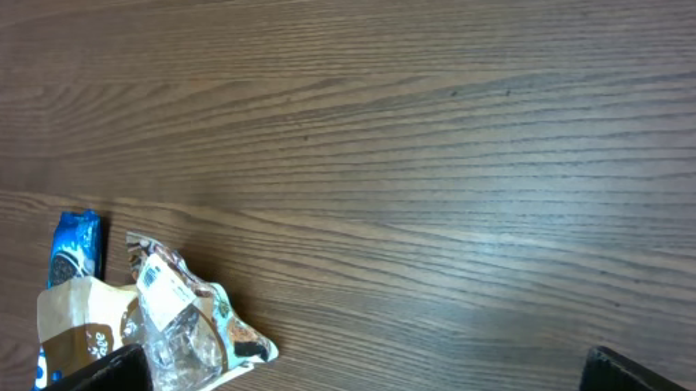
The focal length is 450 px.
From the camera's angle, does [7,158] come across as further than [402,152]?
Yes

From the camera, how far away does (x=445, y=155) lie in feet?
1.108

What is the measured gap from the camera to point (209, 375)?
355 millimetres

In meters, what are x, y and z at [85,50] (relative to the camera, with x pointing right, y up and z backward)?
(-0.293, 0.162, -0.508)

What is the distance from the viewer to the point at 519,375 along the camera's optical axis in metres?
0.296

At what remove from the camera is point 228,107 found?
421 millimetres

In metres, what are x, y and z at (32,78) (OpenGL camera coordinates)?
(-0.371, 0.137, -0.536)

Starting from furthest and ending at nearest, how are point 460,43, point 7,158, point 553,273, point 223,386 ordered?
point 7,158
point 223,386
point 460,43
point 553,273

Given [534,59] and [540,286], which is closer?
[540,286]

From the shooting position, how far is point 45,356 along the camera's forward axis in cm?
38.0

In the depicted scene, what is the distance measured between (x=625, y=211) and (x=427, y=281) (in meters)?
0.142

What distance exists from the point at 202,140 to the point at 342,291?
0.199m

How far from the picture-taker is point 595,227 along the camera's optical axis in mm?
292

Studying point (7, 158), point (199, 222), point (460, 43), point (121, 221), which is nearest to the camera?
point (460, 43)

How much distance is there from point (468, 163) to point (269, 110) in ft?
0.603

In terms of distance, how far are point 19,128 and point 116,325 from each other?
30.5 cm

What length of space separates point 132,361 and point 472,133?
291mm

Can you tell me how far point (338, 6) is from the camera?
393 mm

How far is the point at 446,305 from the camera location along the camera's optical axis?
321mm

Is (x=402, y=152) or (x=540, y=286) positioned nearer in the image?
(x=540, y=286)

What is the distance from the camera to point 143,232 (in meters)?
0.438

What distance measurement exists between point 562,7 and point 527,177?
0.128m

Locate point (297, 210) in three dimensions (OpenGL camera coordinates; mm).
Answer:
(-42, -13, -378)
